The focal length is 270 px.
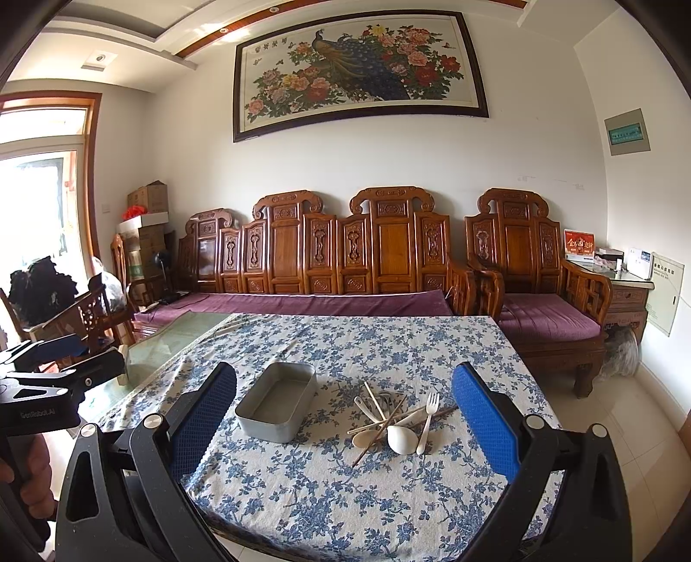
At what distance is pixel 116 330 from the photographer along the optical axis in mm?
1715

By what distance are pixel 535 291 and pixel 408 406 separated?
1.377 m

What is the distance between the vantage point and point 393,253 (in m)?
1.570

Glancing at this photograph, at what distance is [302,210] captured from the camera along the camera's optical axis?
5.496ft

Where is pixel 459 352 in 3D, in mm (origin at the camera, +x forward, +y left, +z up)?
(694, -328, -172)

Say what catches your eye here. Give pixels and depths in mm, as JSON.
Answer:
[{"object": "paler spoon", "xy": [362, 438], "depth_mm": 417}, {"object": "white fork", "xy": [430, 411], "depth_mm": 484}, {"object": "utensils", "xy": [399, 416], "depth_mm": 481}, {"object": "counter", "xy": [345, 509], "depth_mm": 296}, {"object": "metal tin", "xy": [276, 409], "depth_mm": 532}, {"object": "white soup spoon", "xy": [401, 438], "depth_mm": 407}]

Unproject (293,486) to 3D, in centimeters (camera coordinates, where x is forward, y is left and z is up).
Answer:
(34.2, 8.3, -31.4)

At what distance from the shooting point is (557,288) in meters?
1.298

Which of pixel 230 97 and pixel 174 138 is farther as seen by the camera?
pixel 174 138

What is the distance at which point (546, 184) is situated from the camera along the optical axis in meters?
1.283

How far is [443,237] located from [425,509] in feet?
4.766

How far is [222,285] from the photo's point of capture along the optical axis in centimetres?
186.3

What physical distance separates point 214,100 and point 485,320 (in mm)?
2434

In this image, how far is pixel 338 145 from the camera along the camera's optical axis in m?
1.548

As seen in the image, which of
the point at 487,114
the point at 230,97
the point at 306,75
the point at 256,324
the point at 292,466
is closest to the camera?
the point at 292,466

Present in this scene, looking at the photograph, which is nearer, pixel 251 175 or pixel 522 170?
pixel 522 170

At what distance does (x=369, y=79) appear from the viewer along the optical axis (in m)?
1.338

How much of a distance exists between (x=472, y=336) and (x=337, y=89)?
1.686m
